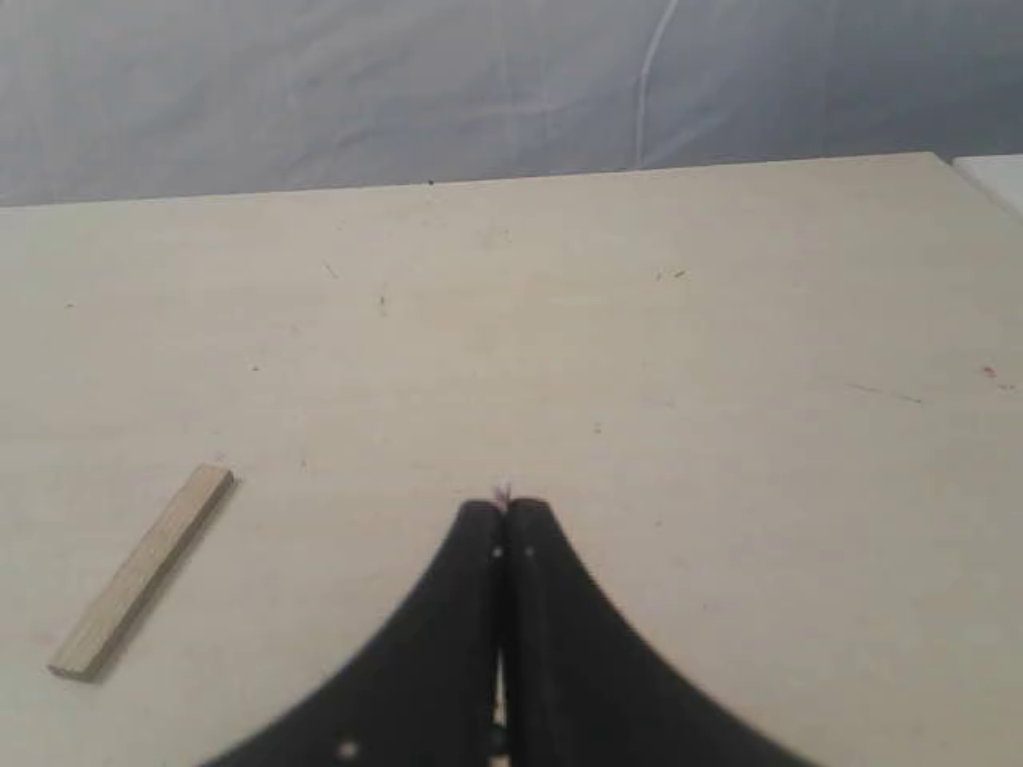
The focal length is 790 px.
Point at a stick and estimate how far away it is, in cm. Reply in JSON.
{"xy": [143, 569], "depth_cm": 34.3}
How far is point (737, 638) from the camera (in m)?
0.305
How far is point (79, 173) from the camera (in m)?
0.814
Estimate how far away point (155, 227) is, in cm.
63.1
